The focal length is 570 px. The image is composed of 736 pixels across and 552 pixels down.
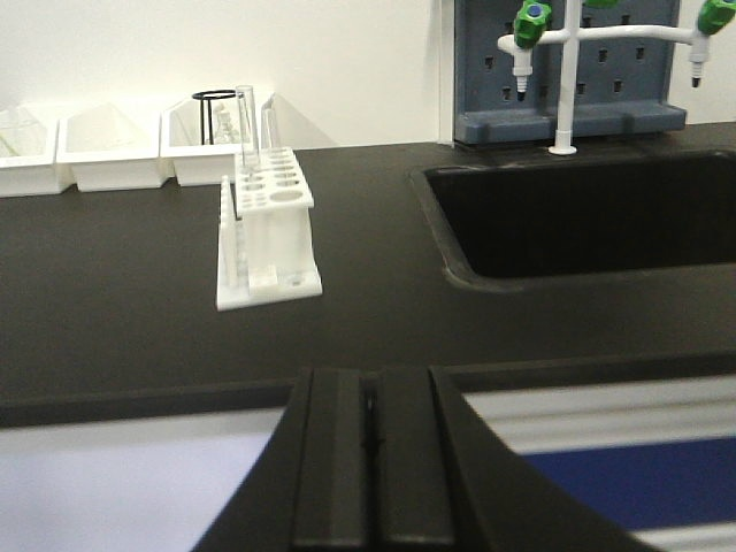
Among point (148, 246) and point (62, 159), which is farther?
point (62, 159)

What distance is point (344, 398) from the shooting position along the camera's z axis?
109mm

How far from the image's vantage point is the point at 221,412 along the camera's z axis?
0.43 m

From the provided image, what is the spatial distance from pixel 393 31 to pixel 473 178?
0.33 metres

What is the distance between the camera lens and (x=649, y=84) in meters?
1.07

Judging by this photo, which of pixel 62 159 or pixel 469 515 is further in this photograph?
pixel 62 159

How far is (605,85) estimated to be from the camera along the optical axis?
1.06 meters

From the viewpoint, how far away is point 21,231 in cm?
76.0

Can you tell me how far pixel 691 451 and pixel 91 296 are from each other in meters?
0.58

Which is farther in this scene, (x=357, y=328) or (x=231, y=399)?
(x=357, y=328)

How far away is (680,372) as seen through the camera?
439 mm

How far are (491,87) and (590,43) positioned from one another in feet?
0.62

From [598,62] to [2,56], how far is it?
1074 millimetres

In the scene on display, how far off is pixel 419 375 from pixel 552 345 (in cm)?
36.3

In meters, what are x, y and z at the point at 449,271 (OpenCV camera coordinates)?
(0.082, 0.014, 0.581)

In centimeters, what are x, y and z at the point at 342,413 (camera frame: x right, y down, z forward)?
(-0.5, 2.8, 10.4)

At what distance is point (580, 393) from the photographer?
0.46 meters

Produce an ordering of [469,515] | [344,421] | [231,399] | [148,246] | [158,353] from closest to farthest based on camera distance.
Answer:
1. [469,515]
2. [344,421]
3. [231,399]
4. [158,353]
5. [148,246]

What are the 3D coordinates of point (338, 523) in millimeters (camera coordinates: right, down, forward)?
(-4, 36, 77)

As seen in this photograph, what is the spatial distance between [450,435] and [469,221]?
87.2 centimetres

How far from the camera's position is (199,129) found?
3.350ft

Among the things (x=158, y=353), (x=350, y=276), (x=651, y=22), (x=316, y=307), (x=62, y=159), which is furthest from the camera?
(x=651, y=22)

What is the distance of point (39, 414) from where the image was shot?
0.43 m
